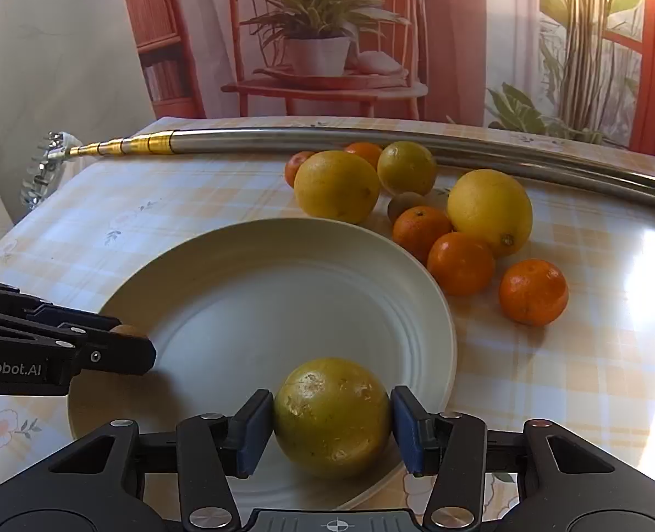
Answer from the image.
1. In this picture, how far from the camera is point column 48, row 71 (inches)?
39.0 in.
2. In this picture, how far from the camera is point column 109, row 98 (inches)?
44.6 in.
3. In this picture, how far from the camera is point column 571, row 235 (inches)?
10.6 in.
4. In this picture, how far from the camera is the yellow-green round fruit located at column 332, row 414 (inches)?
4.7 in.
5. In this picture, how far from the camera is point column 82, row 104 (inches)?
43.5 in.
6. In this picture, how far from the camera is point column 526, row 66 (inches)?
23.7 in.
